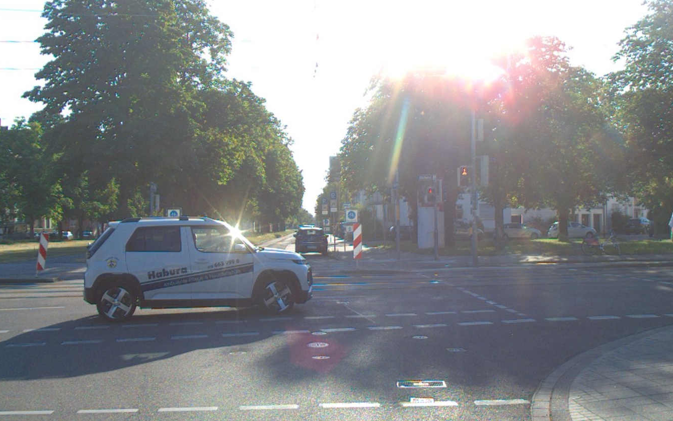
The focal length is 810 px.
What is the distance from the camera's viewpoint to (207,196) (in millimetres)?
66910

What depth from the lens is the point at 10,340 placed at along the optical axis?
11306 millimetres

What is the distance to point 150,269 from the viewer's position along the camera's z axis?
515 inches

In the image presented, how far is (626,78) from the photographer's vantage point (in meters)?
36.8

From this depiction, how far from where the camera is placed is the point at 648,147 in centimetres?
3408

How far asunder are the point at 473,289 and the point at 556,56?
1953cm

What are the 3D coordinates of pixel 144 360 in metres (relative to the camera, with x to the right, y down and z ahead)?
(-2.26, 1.68, 9.55)

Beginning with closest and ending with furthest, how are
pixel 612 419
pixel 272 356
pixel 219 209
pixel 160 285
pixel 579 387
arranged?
pixel 612 419 → pixel 579 387 → pixel 272 356 → pixel 160 285 → pixel 219 209

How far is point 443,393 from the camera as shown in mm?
7520

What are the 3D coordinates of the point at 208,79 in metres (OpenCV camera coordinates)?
(-7.36, -7.17, 47.12)

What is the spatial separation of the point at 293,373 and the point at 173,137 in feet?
97.2

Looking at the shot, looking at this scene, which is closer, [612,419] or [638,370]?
[612,419]

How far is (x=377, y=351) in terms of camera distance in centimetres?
984

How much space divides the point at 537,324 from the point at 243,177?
191 feet

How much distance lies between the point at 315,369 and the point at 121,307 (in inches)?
217

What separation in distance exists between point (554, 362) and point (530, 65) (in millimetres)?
25673

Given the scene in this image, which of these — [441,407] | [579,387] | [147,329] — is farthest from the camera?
[147,329]

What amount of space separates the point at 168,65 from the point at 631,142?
21.2 metres

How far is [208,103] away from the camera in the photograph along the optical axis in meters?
46.2

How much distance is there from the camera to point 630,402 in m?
6.82

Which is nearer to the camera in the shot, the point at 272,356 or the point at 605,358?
the point at 605,358

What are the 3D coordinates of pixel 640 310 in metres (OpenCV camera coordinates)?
(4.95, 1.56, 13.12)

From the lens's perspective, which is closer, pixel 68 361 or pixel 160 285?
pixel 68 361
